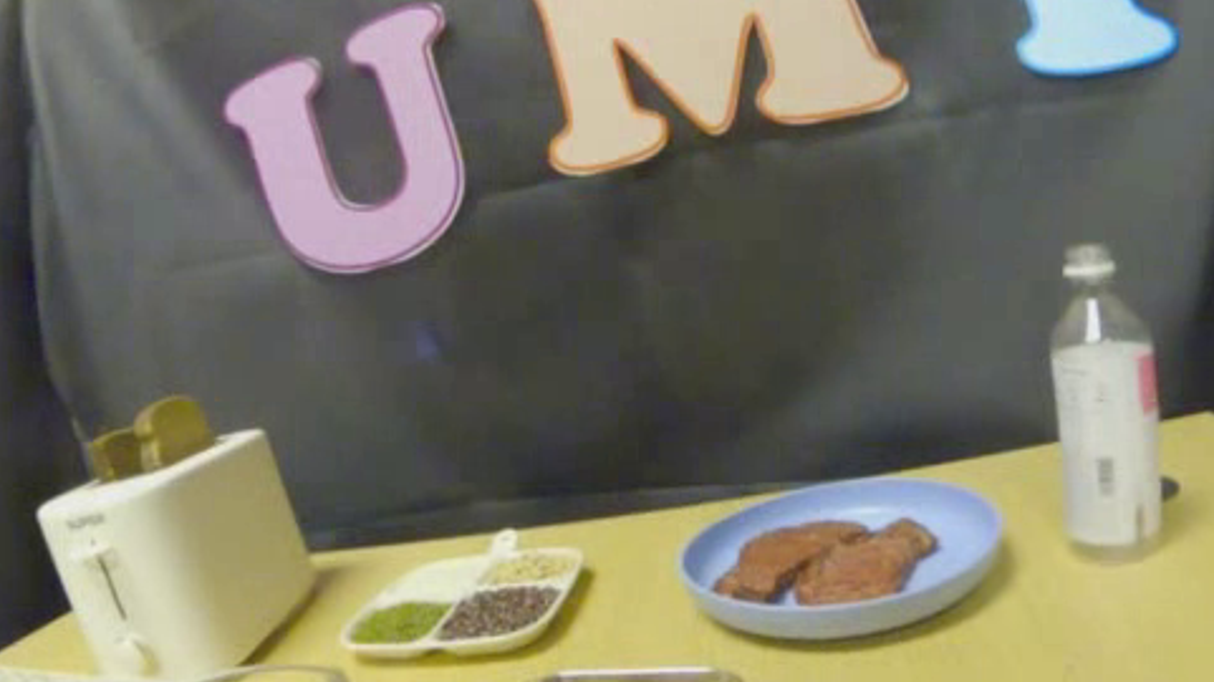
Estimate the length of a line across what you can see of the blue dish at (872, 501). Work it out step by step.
Physical span ≈ 20.0 cm
Edges: (687, 586), (1001, 533)
Apparent span = √((1001 - 687)² + (586 - 533)²) = 318 px
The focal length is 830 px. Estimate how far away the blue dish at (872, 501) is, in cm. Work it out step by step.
Distance from the camera = focal length · physical span / apparent span = 830 · 20.0 / 318 = 52.2 cm
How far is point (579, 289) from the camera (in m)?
0.795
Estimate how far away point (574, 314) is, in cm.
80.3
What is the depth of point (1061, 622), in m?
0.383
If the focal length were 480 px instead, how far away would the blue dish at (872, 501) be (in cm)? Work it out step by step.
Distance from the camera = focal length · physical span / apparent span = 480 · 20.0 / 318 = 30.2 cm
